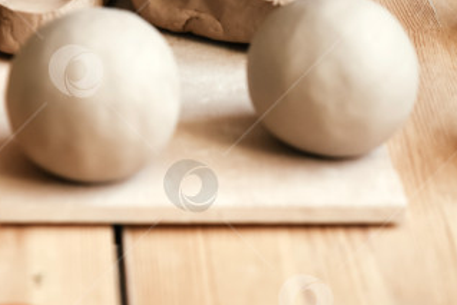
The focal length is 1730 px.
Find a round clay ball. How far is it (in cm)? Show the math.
Location: (93, 95)
Opposite edges: (36, 163), (152, 27)
Span in pixels = sqrt((152 - 36)^2 + (163 - 27)^2) = 179 px
True span ≈ 11.0 cm
Distance = focal length * true span / span in pixels = 1730 * 11.0 / 179 = 106.3 cm
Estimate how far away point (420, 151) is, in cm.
115.5
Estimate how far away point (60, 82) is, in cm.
105.9
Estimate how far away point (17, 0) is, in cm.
122.8
